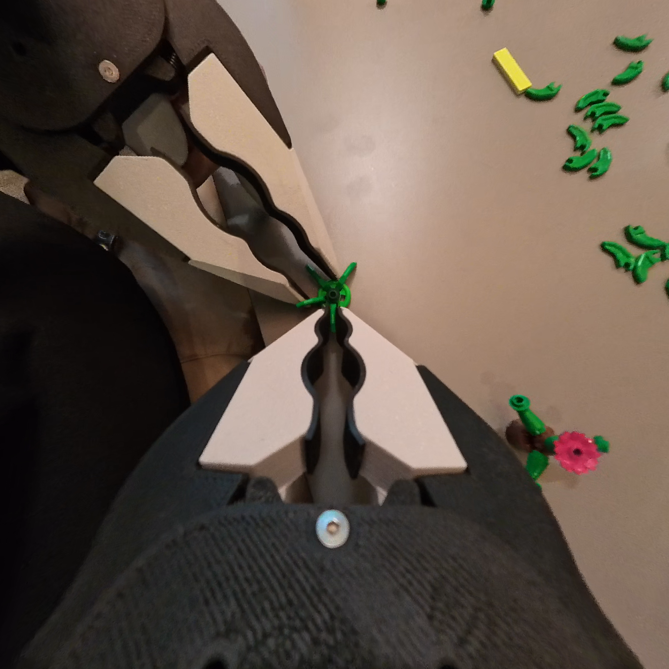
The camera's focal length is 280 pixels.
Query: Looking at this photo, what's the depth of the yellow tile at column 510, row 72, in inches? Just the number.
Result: 6.8
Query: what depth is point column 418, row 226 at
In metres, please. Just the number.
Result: 0.166
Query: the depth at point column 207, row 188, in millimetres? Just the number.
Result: 194
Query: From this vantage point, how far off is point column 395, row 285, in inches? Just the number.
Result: 6.3
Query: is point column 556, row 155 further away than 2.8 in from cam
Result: yes
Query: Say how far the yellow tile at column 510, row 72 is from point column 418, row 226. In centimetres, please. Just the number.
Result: 11.4
